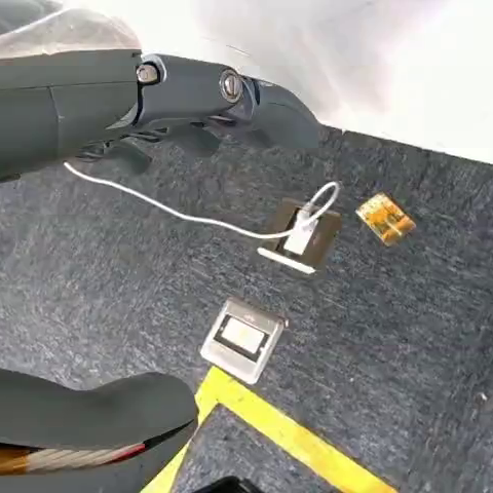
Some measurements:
length estimate for the orange-yellow printed card (mm) = 67
width across the orange-yellow printed card (mm) = 45
camera range to the orange-yellow printed card (mm) = 597
